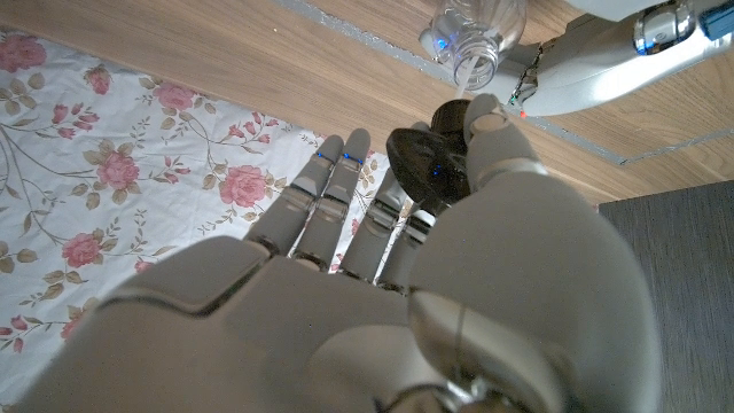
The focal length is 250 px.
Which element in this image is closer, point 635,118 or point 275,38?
point 275,38

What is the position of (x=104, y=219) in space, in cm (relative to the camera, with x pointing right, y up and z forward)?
(-43.9, -0.6, 41.9)

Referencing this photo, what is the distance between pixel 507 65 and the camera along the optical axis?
0.222 m

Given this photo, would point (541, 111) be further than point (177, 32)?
No

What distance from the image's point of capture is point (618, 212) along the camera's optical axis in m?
1.620

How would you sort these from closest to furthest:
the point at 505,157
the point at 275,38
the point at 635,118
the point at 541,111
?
the point at 505,157
the point at 541,111
the point at 275,38
the point at 635,118

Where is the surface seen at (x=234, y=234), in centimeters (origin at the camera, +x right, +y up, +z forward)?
(-26.1, -3.3, 48.5)

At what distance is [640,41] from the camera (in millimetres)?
150

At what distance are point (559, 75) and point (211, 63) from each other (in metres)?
0.462

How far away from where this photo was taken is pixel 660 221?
4.729ft

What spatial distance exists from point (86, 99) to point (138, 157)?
0.371 ft

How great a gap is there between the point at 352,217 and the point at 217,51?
0.356m

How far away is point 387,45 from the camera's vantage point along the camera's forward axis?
326mm

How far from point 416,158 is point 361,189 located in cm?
48.3

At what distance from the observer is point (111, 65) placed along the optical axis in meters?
0.444

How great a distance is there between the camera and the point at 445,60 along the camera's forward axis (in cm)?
22.5

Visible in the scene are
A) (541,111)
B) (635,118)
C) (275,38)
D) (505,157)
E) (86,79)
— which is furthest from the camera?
(86,79)

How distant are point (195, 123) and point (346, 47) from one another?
338mm

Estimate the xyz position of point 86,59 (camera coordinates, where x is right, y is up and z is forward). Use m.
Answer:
(-0.482, 0.245, 0.431)

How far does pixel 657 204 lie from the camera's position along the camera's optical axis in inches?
58.63

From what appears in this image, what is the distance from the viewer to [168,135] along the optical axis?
1.529 ft

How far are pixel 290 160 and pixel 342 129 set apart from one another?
12.5cm

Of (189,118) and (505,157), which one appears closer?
(505,157)
